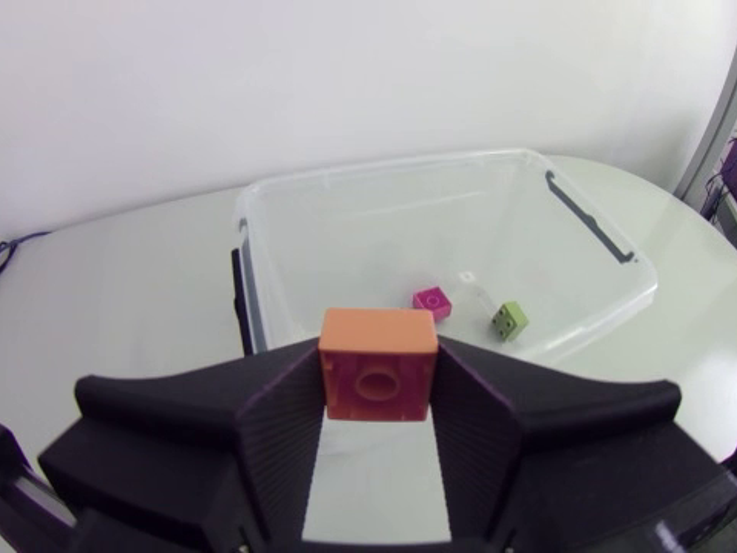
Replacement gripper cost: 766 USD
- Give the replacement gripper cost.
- 766 USD
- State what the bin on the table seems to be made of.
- Clear plastic
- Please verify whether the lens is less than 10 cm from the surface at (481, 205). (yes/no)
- No.
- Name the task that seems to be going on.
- Moving small blocks with a gripper
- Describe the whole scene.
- A dark two-fingered gripper holds an orange block with a round feature on its front face. Beyond it, a clear bin sits on a pale table against a white wall, with a pink block and a green block inside.
